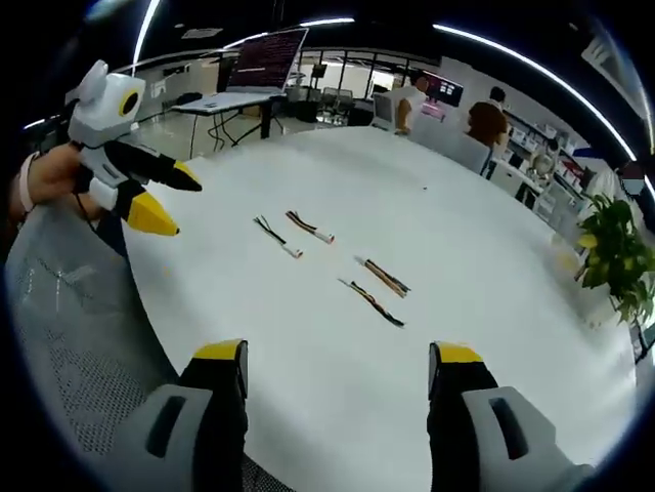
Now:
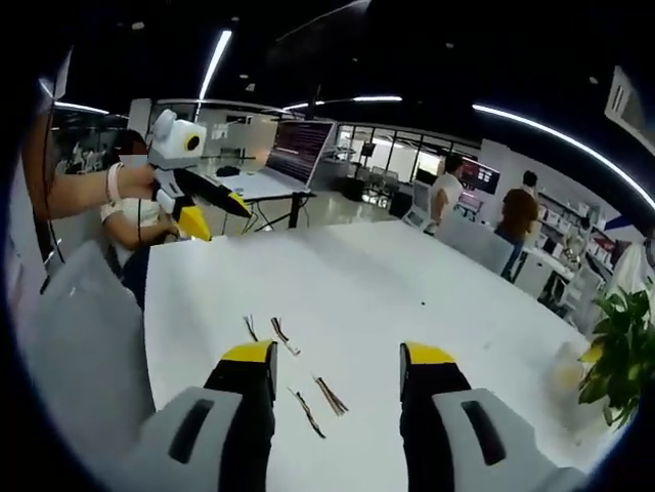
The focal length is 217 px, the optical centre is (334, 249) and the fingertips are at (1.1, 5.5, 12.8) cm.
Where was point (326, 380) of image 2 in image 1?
[374, 261]
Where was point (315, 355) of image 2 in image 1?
[354, 238]
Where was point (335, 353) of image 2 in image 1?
[369, 233]
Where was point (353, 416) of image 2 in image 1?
[417, 294]
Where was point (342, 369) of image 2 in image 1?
[384, 248]
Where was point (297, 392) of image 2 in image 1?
[351, 281]
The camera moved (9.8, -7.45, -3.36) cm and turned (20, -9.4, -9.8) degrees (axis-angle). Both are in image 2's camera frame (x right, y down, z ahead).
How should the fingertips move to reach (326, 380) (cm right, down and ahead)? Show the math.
In image 1: (374, 261)
Lens distortion: large, but it has little effect on this depth
Corrected for the turn = (374, 261) rotated by (-20, 9.4, 9.8) degrees = (408, 356)
Disparity in x = 408 - 326 = 82 px
Pixels from centre = 408 - 334 = 74 px
Depth = (focal length * move right - pixels from centre * move ahead) / disparity = (217 * 9.8 - 74 * (-3.36)) / 82 = (2126.6 - (-248.64)) / 82 = 2375.24 / 82 = 29.0 cm
Right of the camera ~ -1.2 cm
Down from the camera ~ 20.2 cm
From the fingertips = (right, down, depth) - fingertips = (-1.2, 20.2, 29.0) - (1.1, 5.5, 12.8) = (-2.3, 14.7, 16.2) cm
Would closing now pinch that exact spot? no
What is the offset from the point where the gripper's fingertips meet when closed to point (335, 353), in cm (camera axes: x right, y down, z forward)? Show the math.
In image 1: (369, 233)
Lens distortion: small
Corrected for the turn = (369, 233) rotated by (-20, 9.4, 9.8) degrees = (405, 321)
Disparity in x = 405 - 335 = 70 px
Pixels from centre = 405 - 334 = 71 px
Depth = (focal length * move right - pixels from centre * move ahead) / disparity = (217 * 9.8 - 71 * (-3.36)) / 70 = (2126.6 - (-238.56)) / 70 = 2365.16 / 70 = 33.8 cm
Right of the camera ~ 0.1 cm
Down from the camera ~ 17.5 cm
From the fingertips = (right, down, depth) - fingertips = (0.1, 17.5, 33.8) - (1.1, 5.5, 12.8) = (-1.0, 12.0, 21.0) cm
Would closing now pinch that exact spot? no
